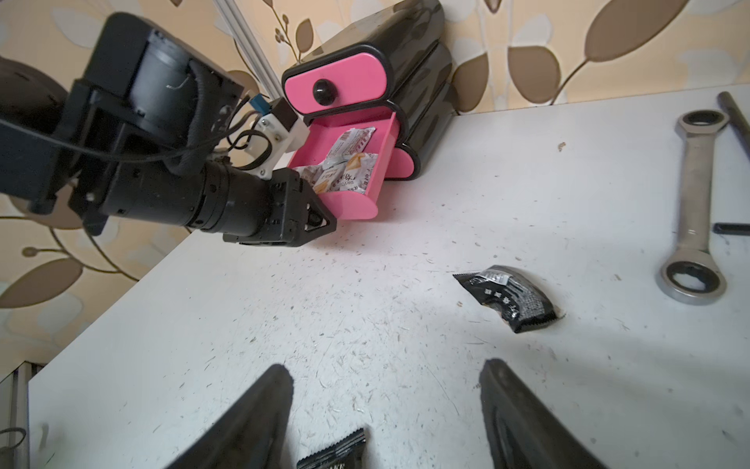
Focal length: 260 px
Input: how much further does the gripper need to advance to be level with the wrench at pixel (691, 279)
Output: ~10.3 centimeters
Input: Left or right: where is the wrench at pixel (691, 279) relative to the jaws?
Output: right
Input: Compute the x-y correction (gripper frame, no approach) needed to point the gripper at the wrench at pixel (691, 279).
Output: right by 23.6 centimeters, then down by 3.3 centimeters
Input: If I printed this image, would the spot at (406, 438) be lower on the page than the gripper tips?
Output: yes
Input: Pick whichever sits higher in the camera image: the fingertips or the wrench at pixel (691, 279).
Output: the wrench at pixel (691, 279)
